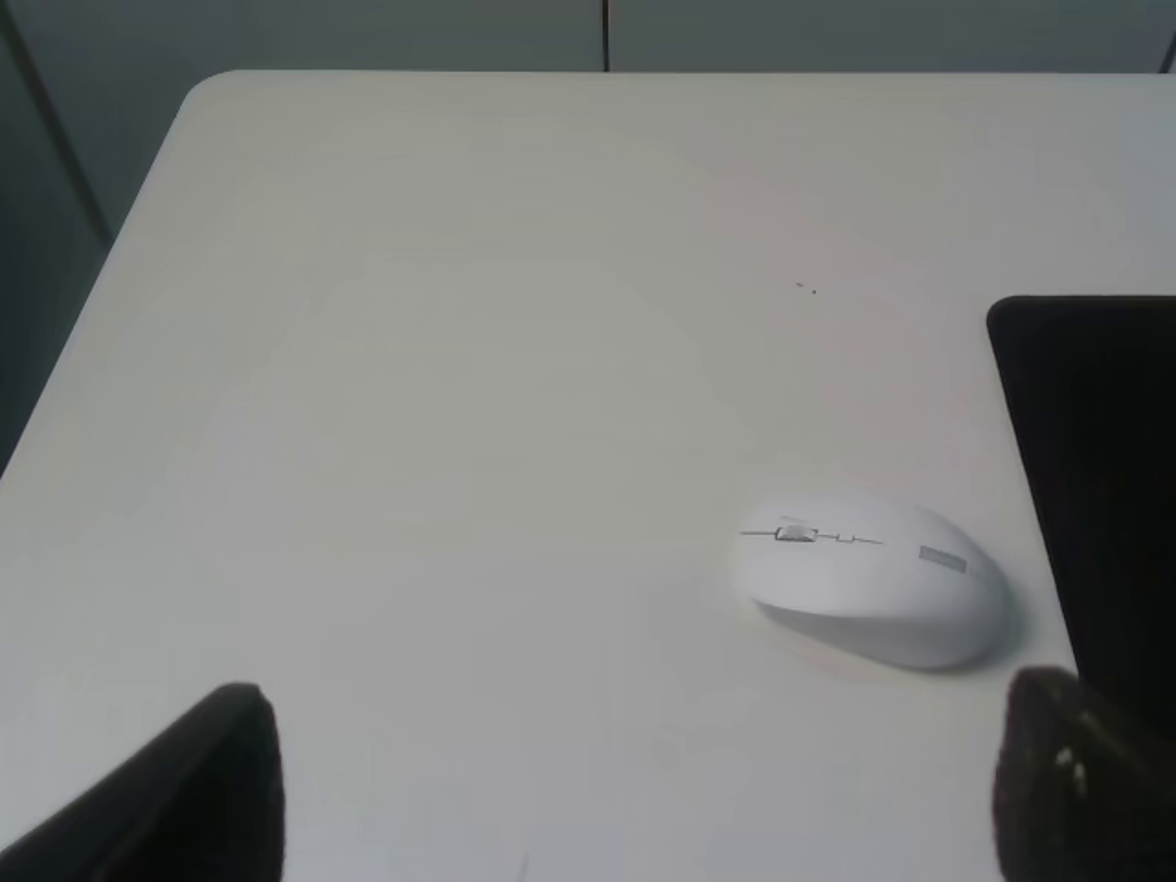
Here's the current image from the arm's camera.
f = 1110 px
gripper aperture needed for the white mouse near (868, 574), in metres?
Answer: 0.060 m
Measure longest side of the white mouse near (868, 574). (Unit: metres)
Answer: 0.102 m
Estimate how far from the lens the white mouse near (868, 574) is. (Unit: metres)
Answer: 0.412 m
